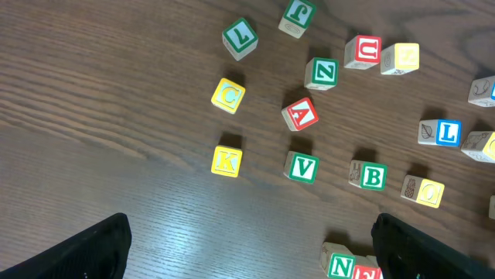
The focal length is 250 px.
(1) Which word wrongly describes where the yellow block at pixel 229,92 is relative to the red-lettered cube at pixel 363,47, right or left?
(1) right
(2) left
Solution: 1
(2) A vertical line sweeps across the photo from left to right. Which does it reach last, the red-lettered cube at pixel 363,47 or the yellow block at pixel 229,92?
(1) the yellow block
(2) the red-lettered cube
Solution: 2
